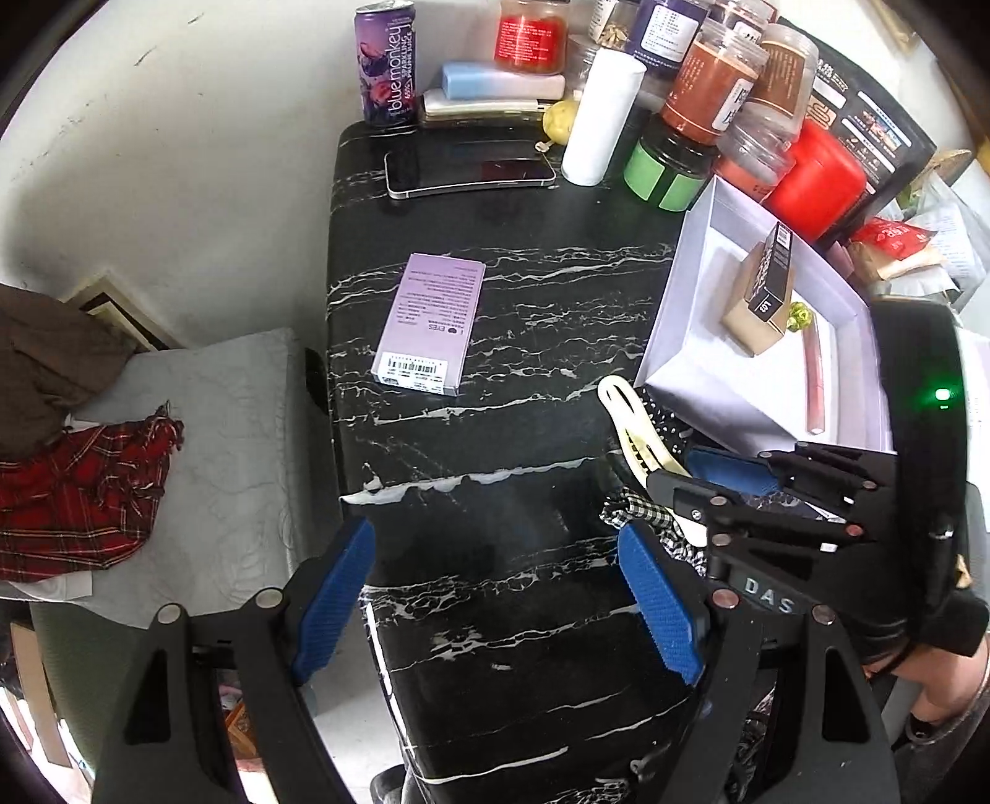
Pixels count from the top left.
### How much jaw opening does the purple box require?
5.0 centimeters

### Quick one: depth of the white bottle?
21.6 centimeters

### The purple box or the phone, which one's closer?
the purple box

